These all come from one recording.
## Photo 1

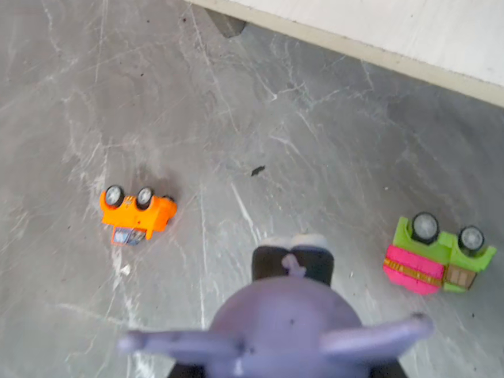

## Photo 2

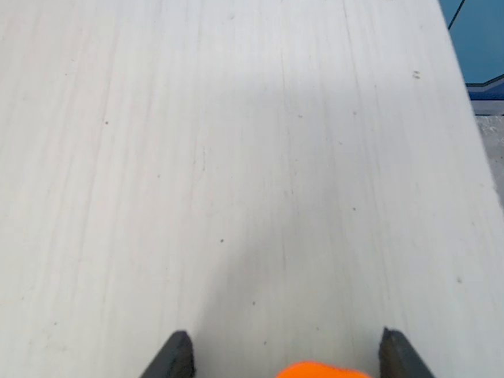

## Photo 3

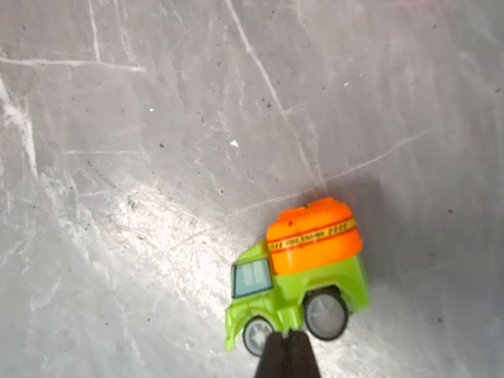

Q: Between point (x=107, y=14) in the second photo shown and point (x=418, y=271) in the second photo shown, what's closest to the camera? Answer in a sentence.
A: Comparing how far point (x=107, y=14) in the second photo shown and point (x=418, y=271) in the second photo shown are from the camera, the nearer is point (x=418, y=271) in the second photo shown.
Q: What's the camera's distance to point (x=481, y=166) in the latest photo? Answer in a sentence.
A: The z-distance from the camera to point (x=481, y=166) in the latest photo is 0.127 meters.
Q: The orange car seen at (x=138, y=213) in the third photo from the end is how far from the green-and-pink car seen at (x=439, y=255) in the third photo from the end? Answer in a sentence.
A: distance from the green-and-pink car seen at (x=439, y=255) in the third photo from the end to the orange car seen at (x=138, y=213) in the third photo from the end is roughly 0.181 meters
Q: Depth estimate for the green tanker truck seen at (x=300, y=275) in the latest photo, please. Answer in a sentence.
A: The range from the camera to the green tanker truck seen at (x=300, y=275) in the latest photo is 0.122 meters.
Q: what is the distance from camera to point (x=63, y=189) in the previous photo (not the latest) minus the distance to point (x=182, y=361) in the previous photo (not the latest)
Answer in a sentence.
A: The depth gap between point (x=182, y=361) in the previous photo (not the latest) and the farther point (x=63, y=189) in the previous photo (not the latest) is 0.033 meters.
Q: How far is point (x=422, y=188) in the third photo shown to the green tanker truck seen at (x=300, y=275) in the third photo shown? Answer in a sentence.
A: distance from point (x=422, y=188) in the third photo shown to the green tanker truck seen at (x=300, y=275) in the third photo shown is roughly 0.052 meters
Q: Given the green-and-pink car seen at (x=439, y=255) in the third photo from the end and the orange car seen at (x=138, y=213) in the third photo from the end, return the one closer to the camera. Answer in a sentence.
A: Comparing the green-and-pink car seen at (x=439, y=255) in the third photo from the end and the orange car seen at (x=138, y=213) in the third photo from the end, the smaller distance from the camera belongs to the green-and-pink car.
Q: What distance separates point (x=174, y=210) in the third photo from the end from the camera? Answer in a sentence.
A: The z-distance from the camera to point (x=174, y=210) in the third photo from the end is 0.281 meters.
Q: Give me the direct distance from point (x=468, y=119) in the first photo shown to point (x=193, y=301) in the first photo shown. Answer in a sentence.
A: Taking depth into account, point (x=468, y=119) in the first photo shown and point (x=193, y=301) in the first photo shown are 0.203 meters apart.
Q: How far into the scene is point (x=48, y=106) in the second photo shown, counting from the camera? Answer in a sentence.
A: Looking through the camera, point (x=48, y=106) in the second photo shown is about 0.137 meters away.
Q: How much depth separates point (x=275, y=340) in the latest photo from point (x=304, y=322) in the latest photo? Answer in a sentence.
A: The depth offset of point (x=304, y=322) in the latest photo relative to point (x=275, y=340) in the latest photo is 0.031 meters.
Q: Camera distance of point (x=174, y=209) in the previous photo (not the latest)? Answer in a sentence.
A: Looking through the camera, point (x=174, y=209) in the previous photo (not the latest) is about 0.121 meters away.
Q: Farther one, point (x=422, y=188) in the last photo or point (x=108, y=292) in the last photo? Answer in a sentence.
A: In terms of distance to the camera, between point (x=422, y=188) in the last photo and point (x=108, y=292) in the last photo the larger belongs to point (x=108, y=292) in the last photo.
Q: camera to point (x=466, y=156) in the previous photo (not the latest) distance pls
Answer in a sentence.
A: From the look of it, point (x=466, y=156) in the previous photo (not the latest) is 0.120 meters from the camera.
